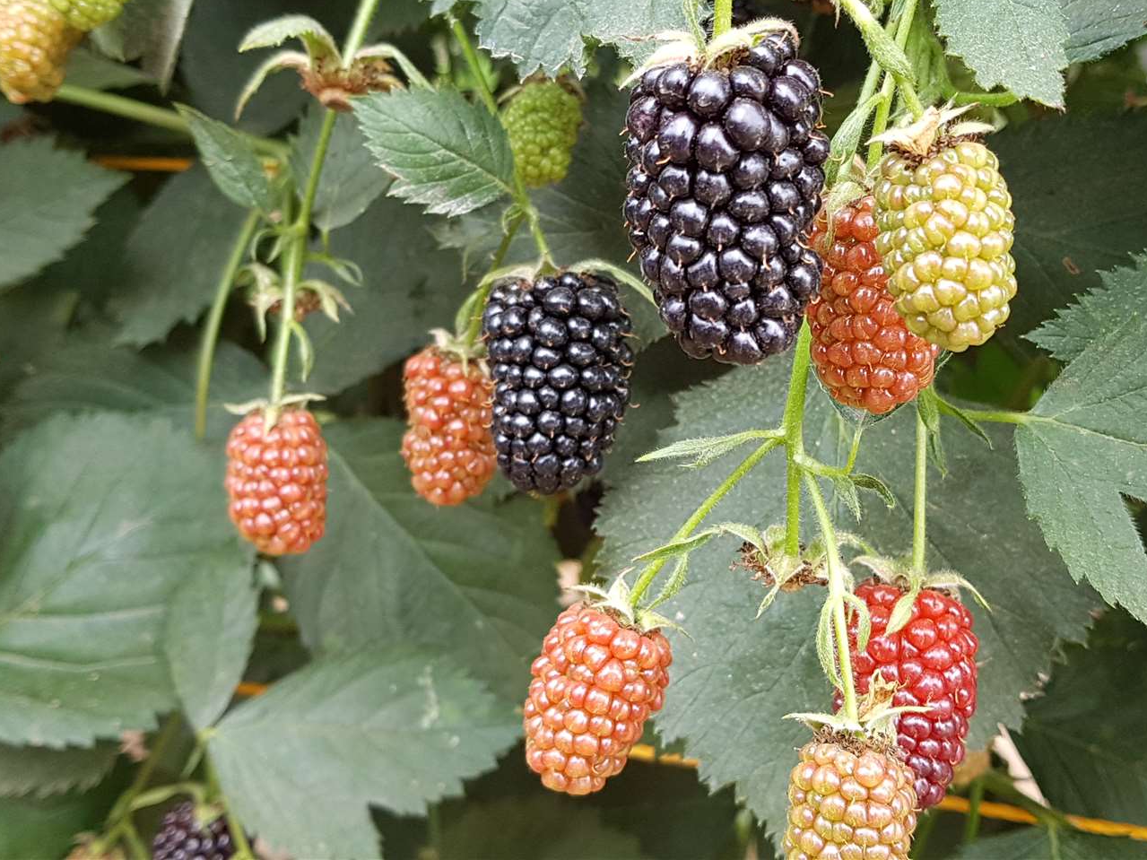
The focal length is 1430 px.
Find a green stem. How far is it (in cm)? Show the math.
Pixel: (835, 602)
Endpoints: (812, 478), (854, 721)
Apparent span = √((854 - 812)² + (721 - 478)²) = 247 px
Real span ≈ 2.8 cm
Depth = focal length × real span / apparent span = 1430 × 2.8 / 247 = 16.2 cm
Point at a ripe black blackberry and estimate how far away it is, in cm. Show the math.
Pixel: (728, 198)
Endpoints: (728, 360), (731, 53)
Apparent span = √((731 - 728)² + (360 - 53)²) = 307 px
Real span ≈ 3.2 cm
Depth = focal length × real span / apparent span = 1430 × 3.2 / 307 = 14.9 cm
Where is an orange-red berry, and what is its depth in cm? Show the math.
Pixel: (863, 317)
Endpoints: (837, 212), (883, 413)
Apparent span = √((883 - 837)² + (413 - 212)²) = 206 px
Real span ≈ 2.3 cm
Depth = focal length × real span / apparent span = 1430 × 2.3 / 206 = 16.0 cm
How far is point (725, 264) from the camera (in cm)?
14.8
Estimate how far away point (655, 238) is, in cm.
15.2
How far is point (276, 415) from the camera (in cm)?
24.7
